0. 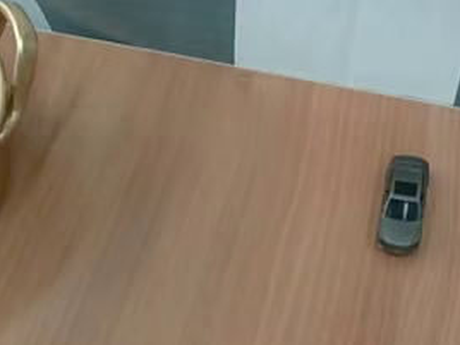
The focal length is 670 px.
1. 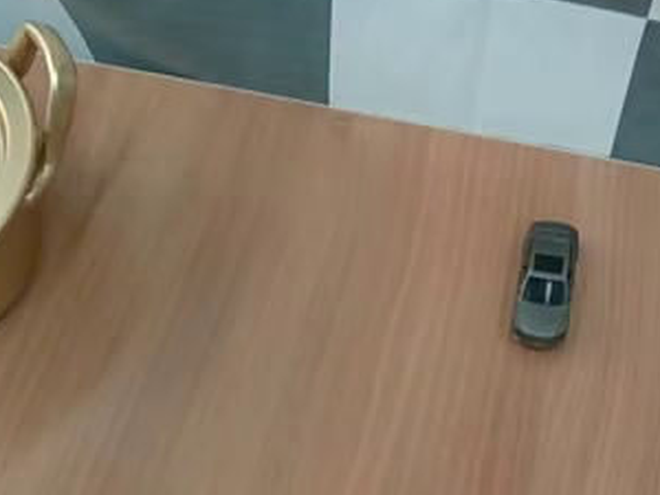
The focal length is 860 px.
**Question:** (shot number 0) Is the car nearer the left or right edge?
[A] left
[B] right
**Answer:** B

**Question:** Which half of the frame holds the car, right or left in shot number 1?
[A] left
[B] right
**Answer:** B

